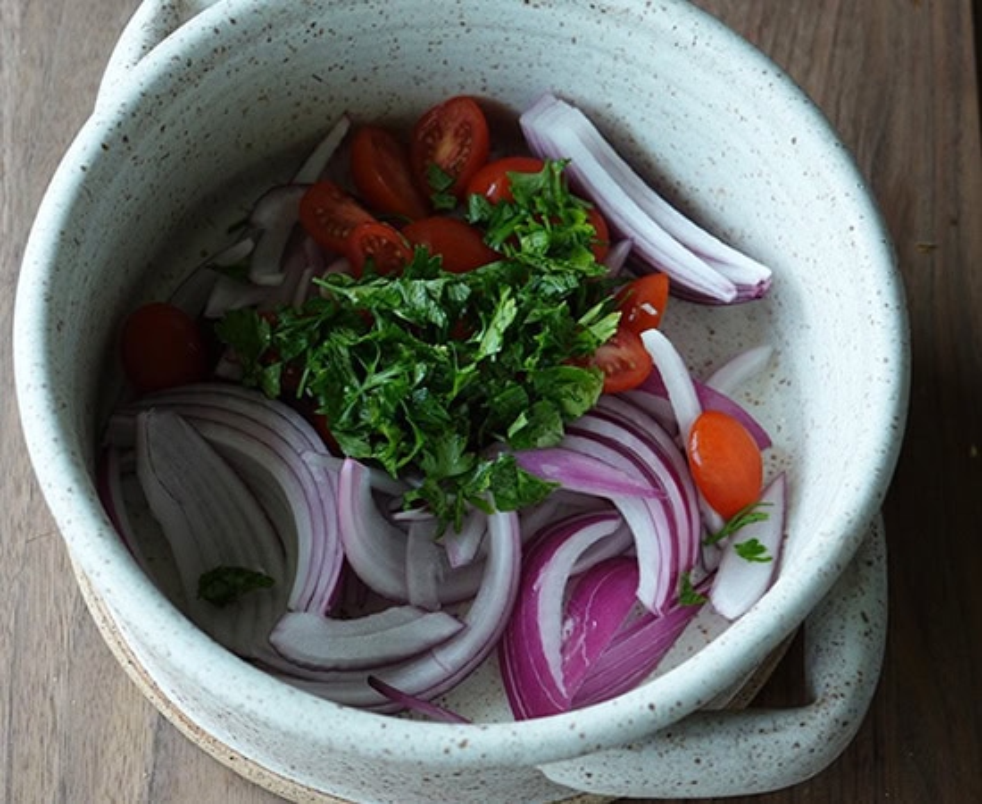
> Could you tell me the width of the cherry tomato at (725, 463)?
2 centimeters
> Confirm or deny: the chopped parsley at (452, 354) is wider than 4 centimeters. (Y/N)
Y
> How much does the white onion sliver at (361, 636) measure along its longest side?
5 centimeters
